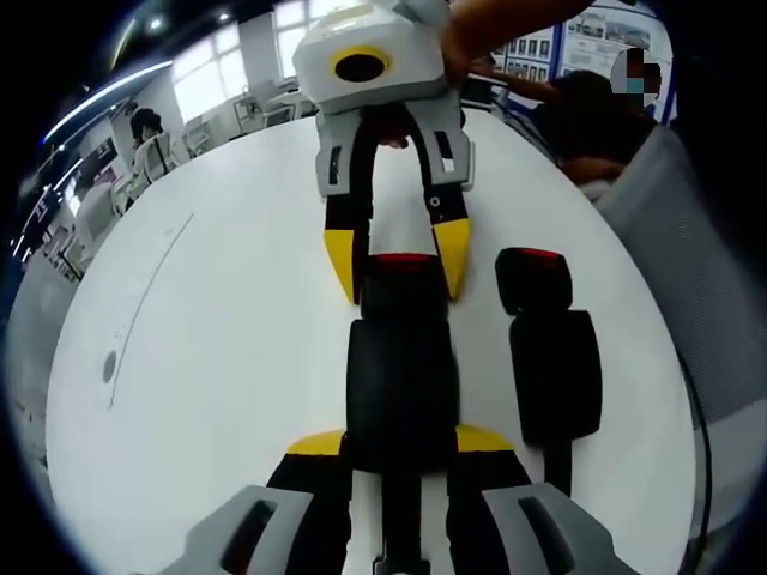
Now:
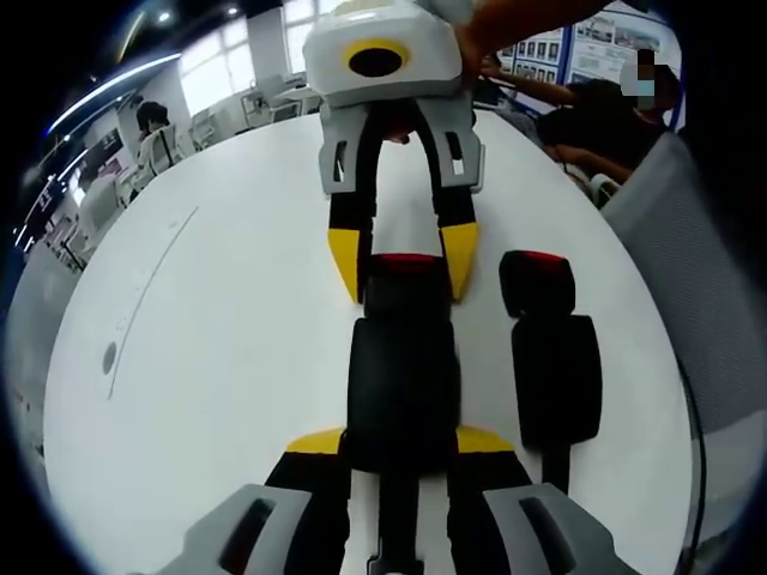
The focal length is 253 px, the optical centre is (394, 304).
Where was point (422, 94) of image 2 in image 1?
[408, 96]
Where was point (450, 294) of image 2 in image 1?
[446, 292]
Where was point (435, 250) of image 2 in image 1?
[430, 249]
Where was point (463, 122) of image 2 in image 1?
[451, 121]
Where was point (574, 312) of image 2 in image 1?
[571, 307]
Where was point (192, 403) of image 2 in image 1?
[192, 408]
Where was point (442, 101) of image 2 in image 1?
[429, 101]
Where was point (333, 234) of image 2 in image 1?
[329, 235]
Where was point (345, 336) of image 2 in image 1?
[342, 337]
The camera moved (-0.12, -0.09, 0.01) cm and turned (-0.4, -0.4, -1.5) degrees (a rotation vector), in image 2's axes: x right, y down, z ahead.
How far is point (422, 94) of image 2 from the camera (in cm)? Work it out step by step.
Match in image 1: (408, 96)
Lens distortion: too large to triangulate
Depth by eye ≈ 10.6 cm
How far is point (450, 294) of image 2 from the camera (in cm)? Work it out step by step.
Match in image 1: (446, 292)
Lens distortion: small
With the camera's turn undone = (446, 292) rotated by (0.4, 0.4, 1.5) degrees = (448, 292)
Disparity in x = 448 − 450 = -2 px, too small to triangulate
Depth by eye ≈ 15.8 cm
